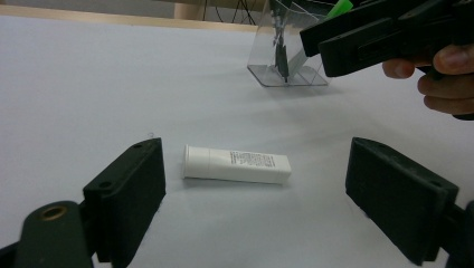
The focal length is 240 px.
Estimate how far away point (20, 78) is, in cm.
22.9
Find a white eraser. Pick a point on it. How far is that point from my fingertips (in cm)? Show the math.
Where the fingertips would meet: pixel (257, 150), depth ~ 11.4 cm
White eraser: pixel (216, 164), depth ~ 18.5 cm
Forward = object depth - fingertip depth = 18.5 - 11.4 = 7.1 cm
Right of the fingertips ~ -2.5 cm
Down from the fingertips ~ 1.6 cm
Straight-line distance = sqrt(forward**2 + right**2 + down**2) = sqrt(7.1**2 + (-2.5)**2 + 1.6**2) = 7.7 cm
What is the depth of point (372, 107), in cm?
36.8
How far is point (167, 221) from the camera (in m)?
0.164
